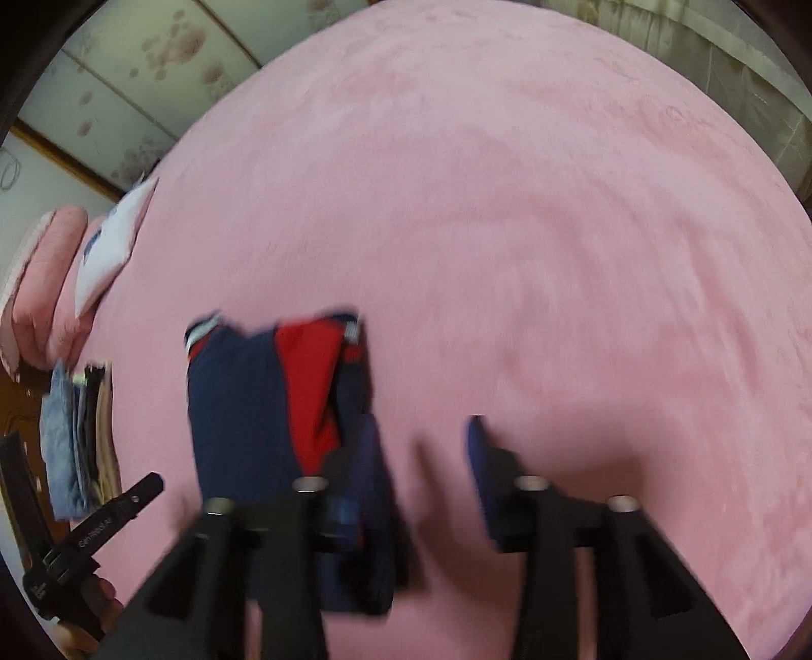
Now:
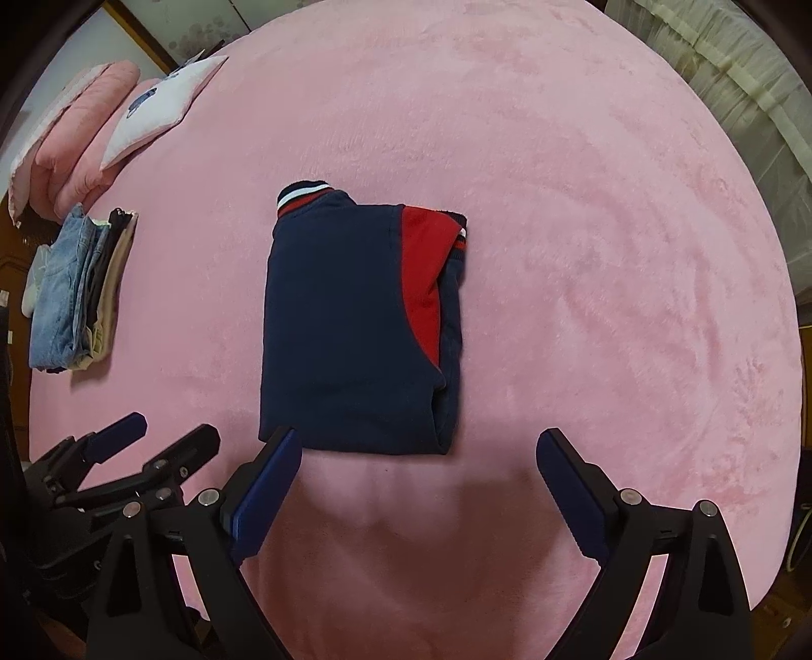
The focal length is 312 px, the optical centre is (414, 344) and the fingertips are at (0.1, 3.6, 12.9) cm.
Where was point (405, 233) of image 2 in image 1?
[284, 360]
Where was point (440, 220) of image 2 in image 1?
[315, 335]
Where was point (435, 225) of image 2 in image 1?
[311, 342]
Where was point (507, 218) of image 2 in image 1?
[407, 288]
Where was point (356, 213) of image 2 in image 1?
[238, 354]
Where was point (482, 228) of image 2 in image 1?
[380, 314]
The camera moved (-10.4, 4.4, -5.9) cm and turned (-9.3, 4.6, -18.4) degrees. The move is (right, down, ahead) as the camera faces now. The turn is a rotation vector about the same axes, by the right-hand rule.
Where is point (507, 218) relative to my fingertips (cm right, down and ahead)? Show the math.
Same point in image 1: (407, 288)
Lens distortion: too large to triangulate
Depth ≈ 30.4 cm
Right of the camera ≈ 10.0 cm
Down from the camera ≈ -13.5 cm
From the fingertips = (right, down, depth) - fingertips = (10.0, -13.5, 30.4) - (0.1, 3.6, 12.9) = (9.9, -17.1, 17.5) cm
Would closing now pinch that exact spot? no
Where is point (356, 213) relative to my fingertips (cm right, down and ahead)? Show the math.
Same point in image 1: (238, 354)
Lens distortion: too large to triangulate
Depth ≈ 26.8 cm
Right of the camera ≈ -5.4 cm
Down from the camera ≈ -12.1 cm
From the fingertips = (right, down, depth) - fingertips = (-5.4, -12.1, 26.8) - (0.1, 3.6, 12.9) = (-5.5, -15.7, 13.9) cm
Would closing now pinch that exact spot? no
